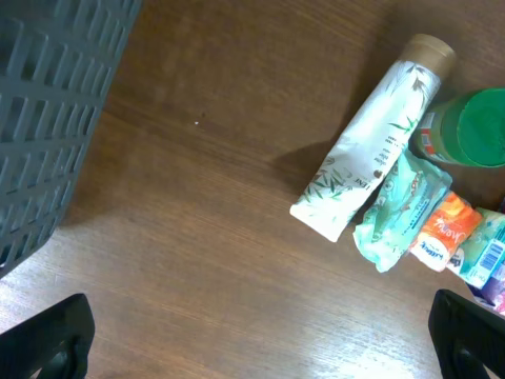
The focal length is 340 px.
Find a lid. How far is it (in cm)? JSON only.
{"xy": [496, 125], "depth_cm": 28.0}
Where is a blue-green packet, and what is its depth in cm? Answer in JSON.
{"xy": [416, 185], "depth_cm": 32.9}
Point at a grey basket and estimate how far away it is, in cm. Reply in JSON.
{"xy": [23, 54], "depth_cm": 17.1}
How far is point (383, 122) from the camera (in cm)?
32.4
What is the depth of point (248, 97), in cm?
35.2
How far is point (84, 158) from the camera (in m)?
0.353
